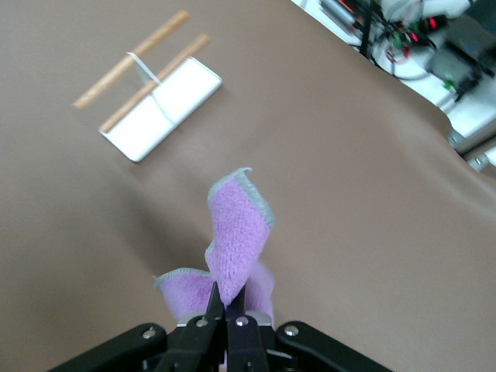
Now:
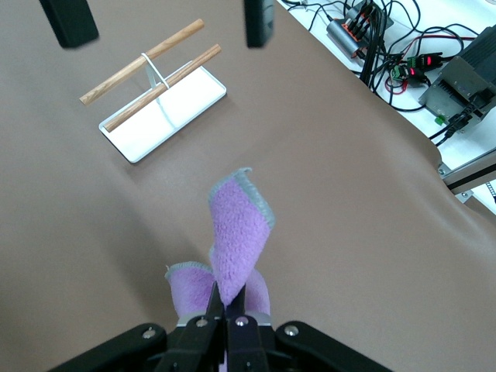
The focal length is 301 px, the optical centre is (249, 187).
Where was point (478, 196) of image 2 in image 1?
[494, 160]
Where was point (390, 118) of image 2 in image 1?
[393, 90]
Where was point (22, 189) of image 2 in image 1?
[33, 198]
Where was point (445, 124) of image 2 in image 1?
[453, 88]
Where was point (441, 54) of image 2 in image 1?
[446, 15]
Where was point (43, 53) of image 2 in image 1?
[39, 64]
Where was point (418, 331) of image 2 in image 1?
[436, 307]
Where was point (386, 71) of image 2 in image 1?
[386, 40]
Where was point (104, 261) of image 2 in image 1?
[116, 260]
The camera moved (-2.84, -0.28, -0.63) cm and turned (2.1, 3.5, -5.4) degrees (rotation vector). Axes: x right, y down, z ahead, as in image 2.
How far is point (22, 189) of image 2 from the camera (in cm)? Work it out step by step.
Same point in image 1: (33, 198)
Lens distortion: small
Corrected for the turn = (33, 198) rotated by (-2.1, -3.5, 5.4) degrees = (3, 188)
Disparity in x = 3 − 22 = -19 px
Pixels from centre = 3 − 249 = -246 px
Depth = (focal length × move right − pixels from centre × move ahead) / disparity = (301 × (-2.84) − (-246) × (-0.63)) / (-19) = (-854.84 − 154.98) / (-19) = -1009.82 / (-19) = 53.1 cm
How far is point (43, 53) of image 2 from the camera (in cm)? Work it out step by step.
Same point in image 1: (39, 64)
Lens distortion: small
Corrected for the turn = (39, 64) rotated by (-2.1, -3.5, 5.4) degrees = (27, 51)
Disparity in x = 27 − 43 = -16 px
Pixels from centre = 27 − 249 = -222 px
Depth = (focal length × move right − pixels from centre × move ahead) / disparity = (301 × (-2.84) − (-222) × (-0.63)) / (-16) = (-854.84 − 139.86) / (-16) = -994.7 / (-16) = 62.2 cm
